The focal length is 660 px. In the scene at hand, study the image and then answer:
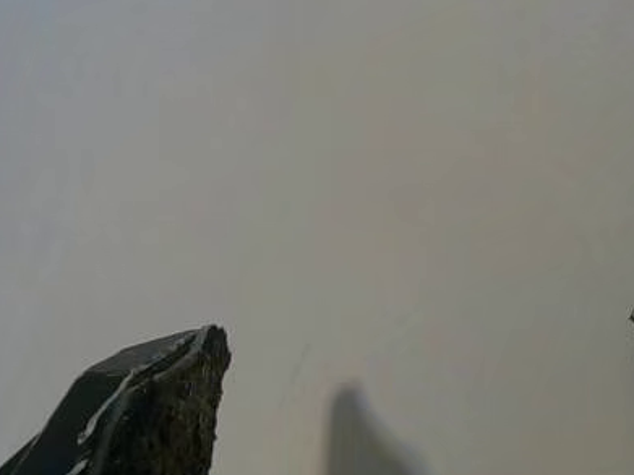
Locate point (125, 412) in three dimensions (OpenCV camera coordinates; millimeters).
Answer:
(-20, 18, 70)

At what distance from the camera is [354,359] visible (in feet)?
0.43

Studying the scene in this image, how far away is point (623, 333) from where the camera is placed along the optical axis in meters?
0.10

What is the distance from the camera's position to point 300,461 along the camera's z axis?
0.13 metres

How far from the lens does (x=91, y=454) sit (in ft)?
0.21

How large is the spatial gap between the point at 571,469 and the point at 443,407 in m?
0.03

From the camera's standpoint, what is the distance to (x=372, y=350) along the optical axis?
13.0cm

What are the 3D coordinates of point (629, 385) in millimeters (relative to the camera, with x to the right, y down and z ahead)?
(47, 22, 96)

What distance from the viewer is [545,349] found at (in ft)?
0.35

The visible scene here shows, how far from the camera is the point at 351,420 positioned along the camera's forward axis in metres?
0.13

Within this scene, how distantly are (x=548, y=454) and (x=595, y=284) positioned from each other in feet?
0.09

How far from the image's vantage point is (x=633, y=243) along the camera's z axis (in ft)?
0.34

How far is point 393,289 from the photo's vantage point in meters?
0.13

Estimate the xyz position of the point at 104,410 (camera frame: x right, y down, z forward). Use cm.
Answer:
(-2.2, 1.8, 7.1)
